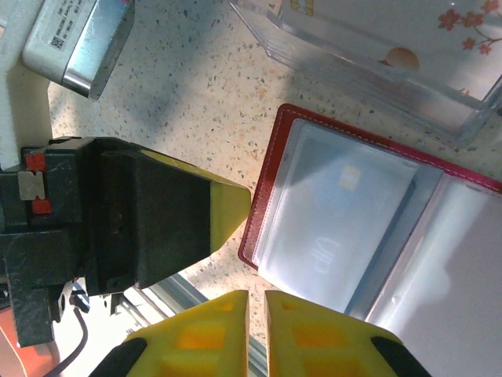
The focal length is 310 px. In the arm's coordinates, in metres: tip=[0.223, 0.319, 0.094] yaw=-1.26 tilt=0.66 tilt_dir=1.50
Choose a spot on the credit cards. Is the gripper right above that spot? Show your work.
Credit cards: at (336, 211)
Spot straight below the gripper: (343, 234)
Offset right in the picture ≈ -0.004 m
Offset up in the picture ≈ 0.012 m
Picture right, in the arm's axes = (cos(yaw), sin(yaw)) = (cos(-1.26), sin(-1.26)) = (0.306, -0.952)
Picture up, in the arm's axes = (-sin(yaw), cos(yaw)) = (0.952, 0.306)
Move = offset right × picture right + offset up × picture up = -0.004 × (0.306, -0.952) + 0.012 × (0.952, 0.306) = (0.010, 0.007) m
New position = tip + move = (0.223, 0.319) + (0.010, 0.007) = (0.233, 0.326) m
Distance to move = √(0.010² + 0.007²) = 0.012 m
Lined up (within 0.02 m)? 0.012 < 0.02, so yes
